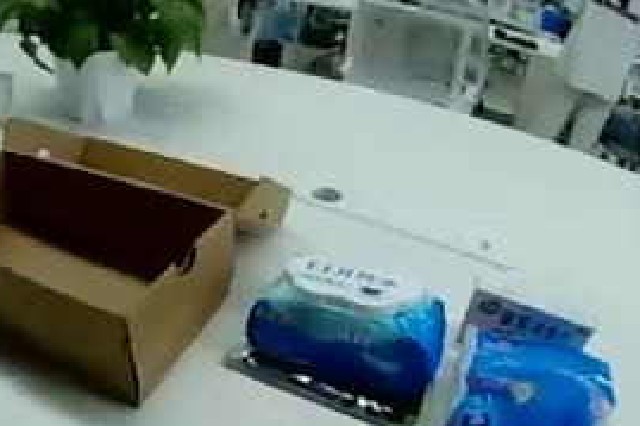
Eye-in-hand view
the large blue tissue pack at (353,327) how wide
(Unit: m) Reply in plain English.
The large blue tissue pack at (353,327) measures 0.092 m across.
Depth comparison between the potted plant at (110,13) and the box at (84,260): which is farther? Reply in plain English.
Given the potted plant at (110,13) and the box at (84,260), the farther one from the lens is the potted plant.
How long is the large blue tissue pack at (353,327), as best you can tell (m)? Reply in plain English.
A ruler laid along the large blue tissue pack at (353,327) would read about 0.139 m.
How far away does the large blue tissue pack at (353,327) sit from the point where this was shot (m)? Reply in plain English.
Looking through the camera, the large blue tissue pack at (353,327) is about 0.353 m away.
